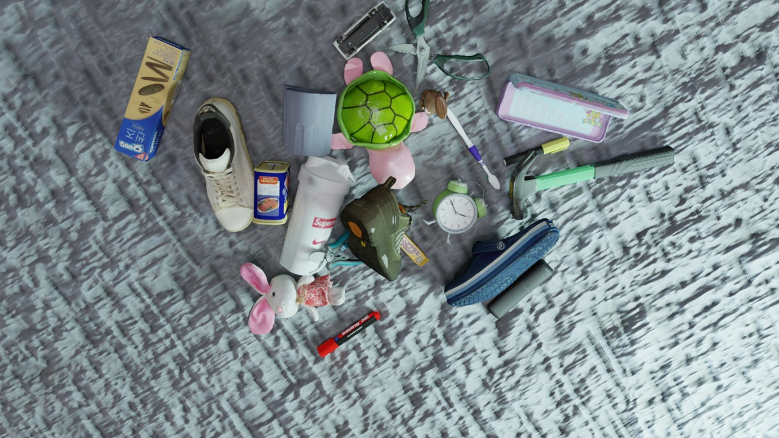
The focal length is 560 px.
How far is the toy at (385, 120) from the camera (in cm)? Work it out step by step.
Edge pixels: (380, 51), (380, 184)
Actual size parallel to the image plane ~ 23.2 cm
Apparent size = 184 - 51 = 133 px
Distance from the camera = focal length * actual size / apparent size = 560 * 23.2 / 133 = 97.7 cm
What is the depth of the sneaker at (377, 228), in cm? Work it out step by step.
Edge pixels: (425, 201), (376, 272)
Actual size parallel to the image plane ~ 15.6 cm
Apparent size = sqrt((425 - 376)**2 + (272 - 201)**2) = 86 px
Distance from the camera = focal length * actual size / apparent size = 560 * 15.6 / 86 = 101.6 cm
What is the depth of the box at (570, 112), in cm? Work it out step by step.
Edge pixels: (503, 86), (627, 118)
Actual size parallel to the image plane ~ 22.8 cm
Apparent size = sqrt((627 - 503)**2 + (118 - 86)**2) = 128 px
Distance from the camera = focal length * actual size / apparent size = 560 * 22.8 / 128 = 99.8 cm
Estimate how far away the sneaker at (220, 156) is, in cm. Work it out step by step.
Edge pixels: (207, 99), (244, 229)
Actual size parallel to the image plane ~ 23.5 cm
Apparent size = sqrt((244 - 207)**2 + (229 - 99)**2) = 135 px
Distance from the camera = focal length * actual size / apparent size = 560 * 23.5 / 135 = 97.5 cm
